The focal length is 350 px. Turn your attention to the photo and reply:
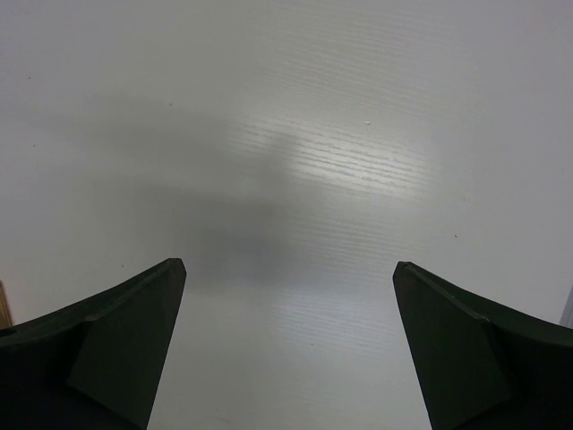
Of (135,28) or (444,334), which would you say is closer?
(444,334)

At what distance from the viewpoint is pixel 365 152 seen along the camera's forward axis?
278mm

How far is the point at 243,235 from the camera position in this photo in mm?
285

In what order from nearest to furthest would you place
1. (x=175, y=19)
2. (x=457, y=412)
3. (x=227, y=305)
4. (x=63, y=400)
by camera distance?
1. (x=63, y=400)
2. (x=457, y=412)
3. (x=175, y=19)
4. (x=227, y=305)

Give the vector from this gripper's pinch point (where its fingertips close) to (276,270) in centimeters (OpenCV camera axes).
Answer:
(-1.1, 2.0, 14.3)

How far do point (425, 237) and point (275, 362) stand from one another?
0.17 meters

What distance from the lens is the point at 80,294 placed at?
289 mm

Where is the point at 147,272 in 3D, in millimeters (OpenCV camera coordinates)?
(-51, 19, 124)

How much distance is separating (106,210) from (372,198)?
0.21 m

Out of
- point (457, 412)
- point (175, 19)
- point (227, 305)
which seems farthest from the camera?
point (227, 305)

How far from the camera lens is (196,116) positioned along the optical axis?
0.27 meters

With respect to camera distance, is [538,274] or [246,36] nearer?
[246,36]

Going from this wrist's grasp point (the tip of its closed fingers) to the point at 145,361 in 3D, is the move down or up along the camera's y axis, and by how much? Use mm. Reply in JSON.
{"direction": "down", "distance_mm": 23}

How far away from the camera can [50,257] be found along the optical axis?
28.3 cm

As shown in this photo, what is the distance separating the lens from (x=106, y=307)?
0.09 m

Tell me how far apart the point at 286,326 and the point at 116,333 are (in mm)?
222

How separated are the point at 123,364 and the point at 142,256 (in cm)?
20.5

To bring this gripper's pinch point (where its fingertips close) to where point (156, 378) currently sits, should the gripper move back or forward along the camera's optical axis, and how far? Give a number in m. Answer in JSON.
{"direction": "back", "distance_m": 0.030}

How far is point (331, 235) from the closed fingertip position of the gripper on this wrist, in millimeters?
144

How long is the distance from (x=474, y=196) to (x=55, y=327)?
294 millimetres

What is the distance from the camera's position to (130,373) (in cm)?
10.0

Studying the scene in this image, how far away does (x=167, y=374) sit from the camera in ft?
1.00

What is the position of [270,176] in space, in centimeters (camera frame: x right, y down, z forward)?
(-1.8, -3.4, 27.8)

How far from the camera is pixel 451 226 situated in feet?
0.95

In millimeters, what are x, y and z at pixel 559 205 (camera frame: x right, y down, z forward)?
(222, -12, 291)

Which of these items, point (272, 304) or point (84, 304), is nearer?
point (84, 304)

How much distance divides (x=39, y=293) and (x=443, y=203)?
1.117 ft
